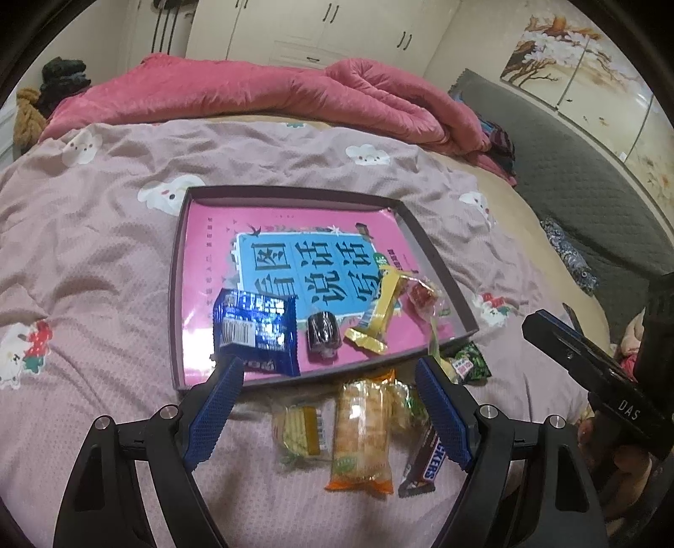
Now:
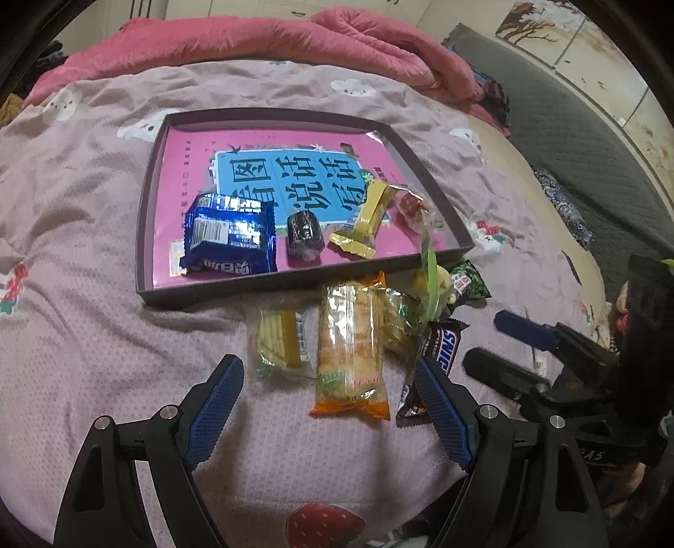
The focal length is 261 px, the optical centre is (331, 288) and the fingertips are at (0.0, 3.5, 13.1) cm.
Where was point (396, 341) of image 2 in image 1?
[401, 429]
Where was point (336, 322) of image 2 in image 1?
[350, 415]
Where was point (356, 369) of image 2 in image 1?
[366, 456]
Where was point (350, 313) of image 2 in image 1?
[363, 407]
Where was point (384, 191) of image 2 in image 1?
[397, 283]
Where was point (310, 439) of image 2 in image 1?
[325, 508]
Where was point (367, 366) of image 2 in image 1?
[376, 454]
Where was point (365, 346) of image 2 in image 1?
[375, 437]
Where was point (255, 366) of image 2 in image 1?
[280, 451]
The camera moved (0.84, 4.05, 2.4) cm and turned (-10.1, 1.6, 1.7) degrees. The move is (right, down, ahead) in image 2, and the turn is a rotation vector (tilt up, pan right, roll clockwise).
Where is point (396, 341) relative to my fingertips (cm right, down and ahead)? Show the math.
In image 1: (401, 429)
Lens distortion: too large to triangulate
Estimated depth ≈ 17.8 cm
Right of the camera ≈ 4.6 cm
Down from the camera ≈ 3.7 cm
Offset = (right, down, depth) - fingertips = (4.6, 3.7, 17.8) - (0.0, 3.5, 13.1) = (4.6, 0.2, 4.7) cm
Between the fingers? no
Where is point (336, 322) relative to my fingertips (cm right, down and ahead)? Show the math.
In image 1: (350, 415)
Lens distortion: too large to triangulate
Estimated depth ≈ 16.6 cm
Right of the camera = (x - centre x) · depth / focal length = (336 - 331) · 16.6 / 261 = 0.3 cm
Down from the camera = (y - centre y) · depth / focal length = (322 - 288) · 16.6 / 261 = 2.2 cm
Offset = (right, down, depth) - fingertips = (0.3, 2.2, 16.6) - (0.0, 3.5, 13.1) = (0.3, -1.3, 3.5) cm
Between the fingers? no
